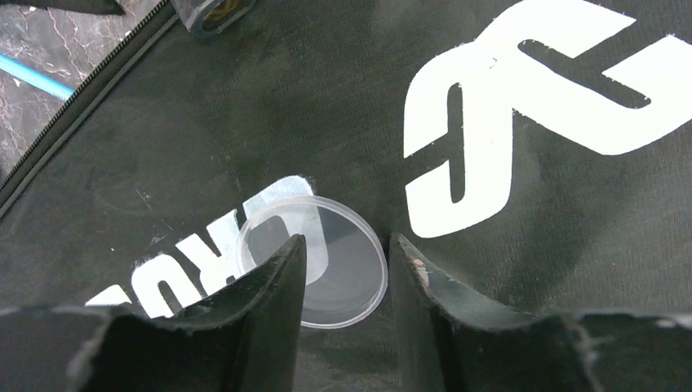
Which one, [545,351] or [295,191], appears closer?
[545,351]

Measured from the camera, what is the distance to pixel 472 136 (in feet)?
0.457

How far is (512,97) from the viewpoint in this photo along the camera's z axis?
13.2 cm

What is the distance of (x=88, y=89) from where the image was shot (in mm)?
149

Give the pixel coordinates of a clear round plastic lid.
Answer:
(346, 270)

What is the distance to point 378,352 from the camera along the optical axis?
0.562ft

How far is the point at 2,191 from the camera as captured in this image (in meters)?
0.174

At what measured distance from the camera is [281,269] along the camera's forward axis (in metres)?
0.101

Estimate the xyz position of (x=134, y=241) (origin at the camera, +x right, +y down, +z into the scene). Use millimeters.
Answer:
(-110, 22, 178)

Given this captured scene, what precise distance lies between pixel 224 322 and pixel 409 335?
0.052 metres

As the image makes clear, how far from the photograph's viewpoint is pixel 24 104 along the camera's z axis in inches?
7.84

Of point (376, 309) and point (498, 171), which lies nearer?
point (498, 171)

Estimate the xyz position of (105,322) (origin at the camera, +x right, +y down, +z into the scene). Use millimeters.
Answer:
(-23, 12, 33)

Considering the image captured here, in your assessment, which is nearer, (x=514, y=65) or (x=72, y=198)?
(x=514, y=65)

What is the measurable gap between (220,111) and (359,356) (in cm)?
13.2

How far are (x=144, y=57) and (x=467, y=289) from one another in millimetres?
152

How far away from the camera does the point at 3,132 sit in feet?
0.680

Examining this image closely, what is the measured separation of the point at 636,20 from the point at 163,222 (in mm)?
205
